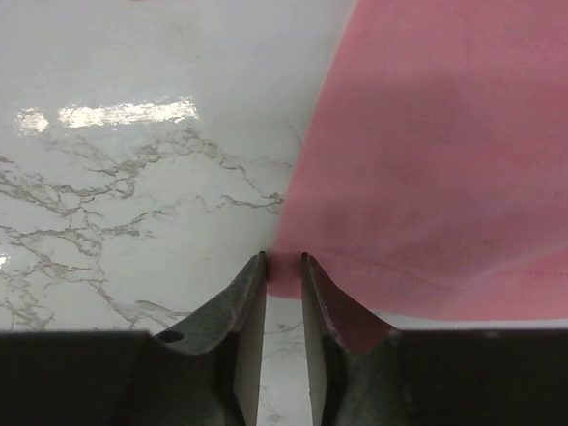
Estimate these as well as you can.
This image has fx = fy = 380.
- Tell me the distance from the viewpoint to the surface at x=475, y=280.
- The depth is 16.1 centimeters.
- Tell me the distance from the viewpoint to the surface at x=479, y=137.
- The depth is 13.3 centimeters.
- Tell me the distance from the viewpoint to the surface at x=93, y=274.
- The depth is 15.0 centimeters.
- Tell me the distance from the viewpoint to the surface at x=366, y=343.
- The depth is 7.0 centimeters.
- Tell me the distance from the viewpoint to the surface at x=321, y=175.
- The depth is 13.6 centimeters.
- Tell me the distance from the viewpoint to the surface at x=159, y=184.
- The depth is 13.5 centimeters.
